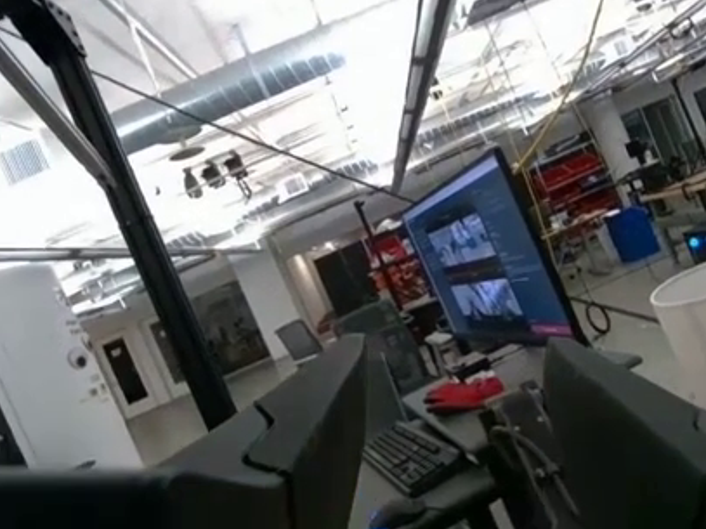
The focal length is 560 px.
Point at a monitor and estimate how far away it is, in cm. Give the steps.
Position in the image: (483, 269)
Edges: (449, 179), (523, 343)
Size in the image = sqrt((523 - 449)^2 + (343 - 179)^2) = 180 px
Real size: about 41.5 cm
Distance from the camera = focal length * real size / size in the image = 560 * 41.5 / 180 = 129.1 cm
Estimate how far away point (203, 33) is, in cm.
356.9
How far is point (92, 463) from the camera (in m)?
4.227
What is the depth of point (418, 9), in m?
2.671
